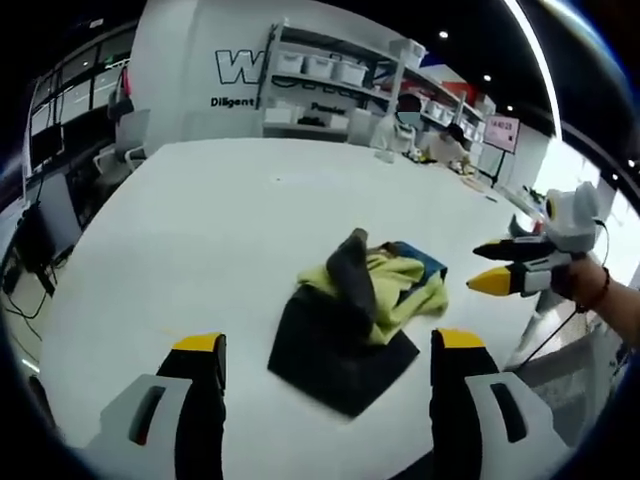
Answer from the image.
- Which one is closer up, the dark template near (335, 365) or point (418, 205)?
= dark template near (335, 365)
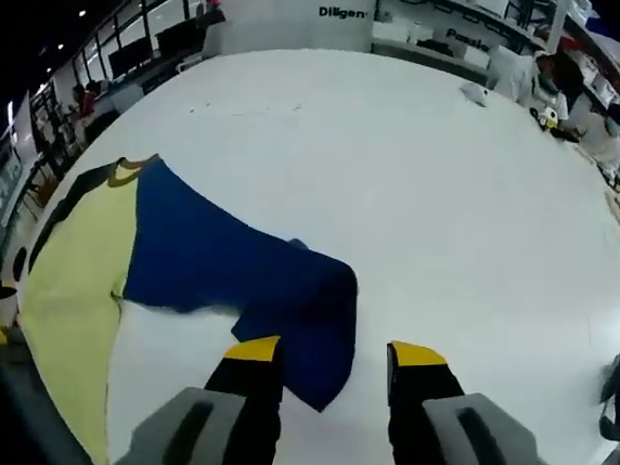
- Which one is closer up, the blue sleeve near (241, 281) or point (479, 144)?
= blue sleeve near (241, 281)
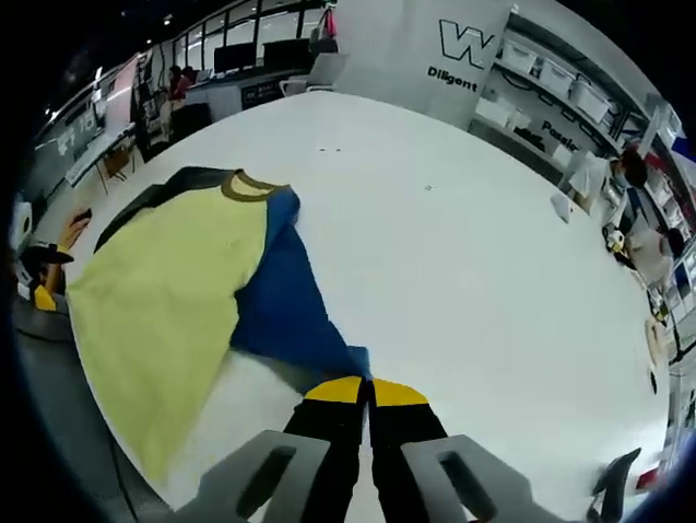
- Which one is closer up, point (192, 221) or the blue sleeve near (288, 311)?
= blue sleeve near (288, 311)
